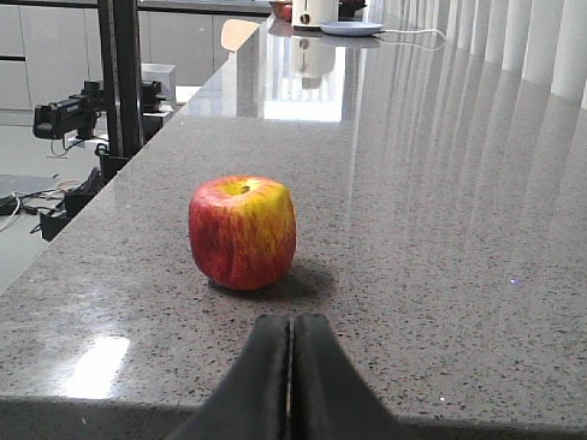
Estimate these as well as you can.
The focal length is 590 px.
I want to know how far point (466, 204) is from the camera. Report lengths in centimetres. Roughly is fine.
54
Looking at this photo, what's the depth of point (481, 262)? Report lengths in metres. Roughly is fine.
0.43
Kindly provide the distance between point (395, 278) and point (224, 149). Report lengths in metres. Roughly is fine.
0.34
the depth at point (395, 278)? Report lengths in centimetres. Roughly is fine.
41
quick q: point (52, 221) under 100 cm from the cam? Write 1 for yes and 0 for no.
0
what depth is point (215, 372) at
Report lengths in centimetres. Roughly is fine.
31
